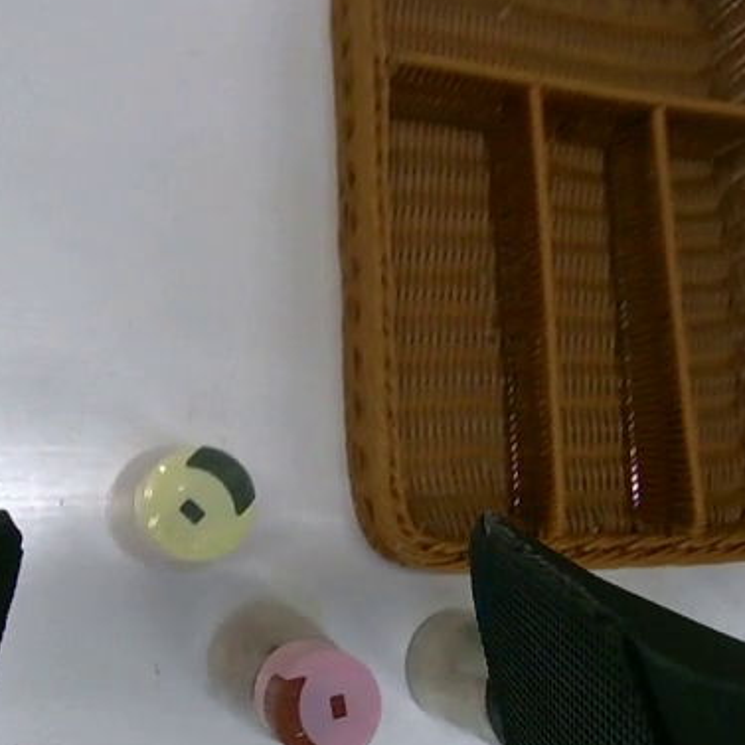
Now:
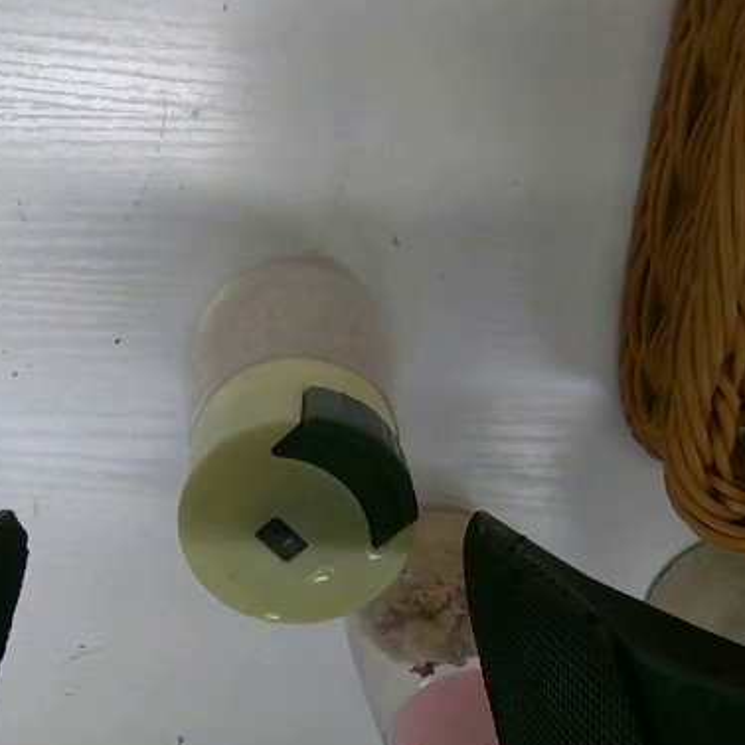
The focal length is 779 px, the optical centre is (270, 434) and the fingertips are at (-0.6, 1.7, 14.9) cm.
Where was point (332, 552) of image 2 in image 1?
[216, 517]
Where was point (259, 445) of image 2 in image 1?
[179, 462]
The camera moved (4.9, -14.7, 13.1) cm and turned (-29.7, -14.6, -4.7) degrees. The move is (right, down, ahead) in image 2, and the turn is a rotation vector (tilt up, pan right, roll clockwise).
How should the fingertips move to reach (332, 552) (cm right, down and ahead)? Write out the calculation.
In image 1: (216, 517)
Lens distortion: small
With the camera's turn undone = (216, 517) rotated by (29.7, 14.6, 4.7) degrees = (436, 93)
Disparity in y = 93 - 552 = -459 px
Pixels from centre = 93 - 434 = -341 px
Depth = (focal length * move down - pixels from centre * move ahead) / disparity = (779 * (-14.7) - (-341) * 13.1) / (-459) = (-11451.3 - (-4467.1)) / (-459) = -6984.2 / (-459) = 15.2 cm
Right of the camera = (x - centre x) * depth / focal length = (332 - 270) * 15.2 / 779 = 1.2 cm
Down from the camera = (y - centre y) * depth / focal length = (552 - 434) * 15.2 / 779 = 2.3 cm
Offset = (right, down, depth) - fingertips = (1.2, 2.3, 15.2) - (-0.6, 1.7, 14.9) = (1.8, 0.6, 0.3) cm
Between the fingers? yes
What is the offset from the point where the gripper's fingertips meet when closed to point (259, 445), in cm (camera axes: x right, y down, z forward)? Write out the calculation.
In image 1: (179, 462)
Lens distortion: small
With the camera's turn undone = (179, 462) rotated by (29.7, 14.6, 4.7) degrees = (401, 23)
Disparity in y = 23 - 445 = -422 px
Pixels from centre = 23 - 434 = -411 px
Depth = (focal length * move down - pixels from centre * move ahead) / disparity = (779 * (-14.7) - (-411) * 13.1) / (-422) = (-11451.3 - (-5384.1)) / (-422) = -6067.2 / (-422) = 14.4 cm
Right of the camera = (x - centre x) * depth / focal length = (259 - 270) * 14.4 / 779 = -0.2 cm
Down from the camera = (y - centre y) * depth / focal length = (445 - 434) * 14.4 / 779 = 0.2 cm
Offset = (right, down, depth) - fingertips = (-0.2, 0.2, 14.4) - (-0.6, 1.7, 14.9) = (0.4, -1.5, -0.5) cm
Between the fingers? maybe
